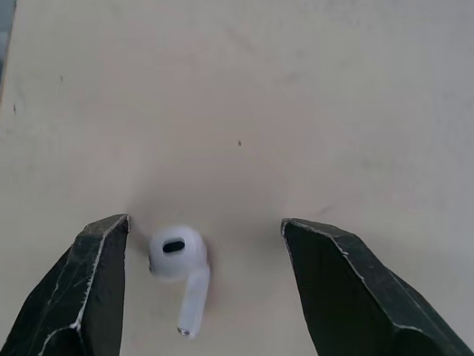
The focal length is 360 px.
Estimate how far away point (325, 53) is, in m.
0.103
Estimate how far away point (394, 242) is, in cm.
10.2
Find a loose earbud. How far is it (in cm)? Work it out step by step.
Pixel: (177, 267)
Edge pixels: (173, 226), (190, 337)
Apparent size = √((190 − 173)² + (337 − 226)²) = 112 px
Physical size ≈ 3.1 cm
Depth = focal length × physical size / apparent size = 360 × 3.1 / 112 = 10.0 cm
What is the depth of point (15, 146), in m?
0.106
